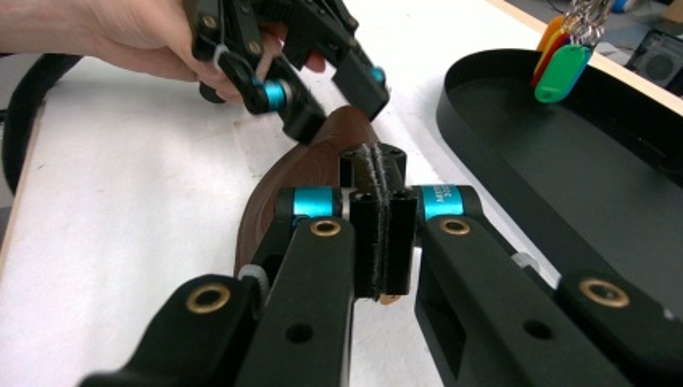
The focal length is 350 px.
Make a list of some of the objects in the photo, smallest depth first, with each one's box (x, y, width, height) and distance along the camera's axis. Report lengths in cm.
1. black tray: [437, 50, 246, 266], 24.9 cm
2. black speaker: [625, 27, 58, 68], 123.1 cm

